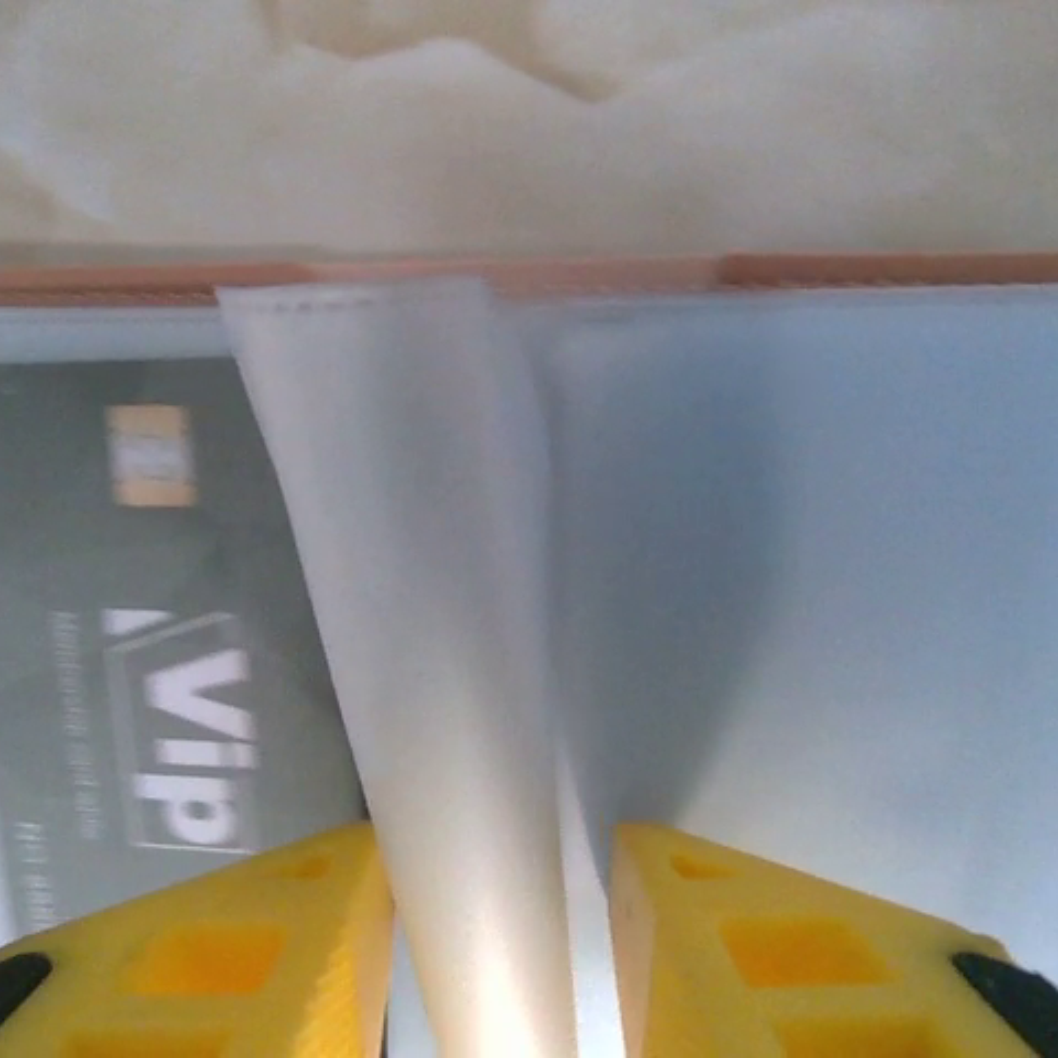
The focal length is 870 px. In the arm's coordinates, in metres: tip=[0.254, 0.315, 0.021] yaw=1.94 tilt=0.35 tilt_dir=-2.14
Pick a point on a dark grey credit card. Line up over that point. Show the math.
Dark grey credit card: at (148, 688)
Going straight down, the gripper lands at: (509, 852)
Offset right in the picture ~ -0.048 m
Offset up in the picture ~ 0.013 m
Picture right, in the arm's axes = (cos(yaw), sin(yaw)) = (cos(1.94), sin(1.94)) = (-0.361, 0.933)
Picture up, in the arm's axes = (-sin(yaw), cos(yaw)) = (-0.933, -0.361)
Move = offset right * picture right + offset up * picture up = -0.048 * (-0.361, 0.933) + 0.013 * (-0.933, -0.361) = (0.005, -0.049) m
New position = tip + move = (0.254, 0.315) + (0.005, -0.049) = (0.259, 0.266) m
Length of the move = sqrt(0.005**2 + (-0.049)**2) = 0.049 m
Lined up before the move (within 0.02 m)? 0.049 >= 0.02, so no
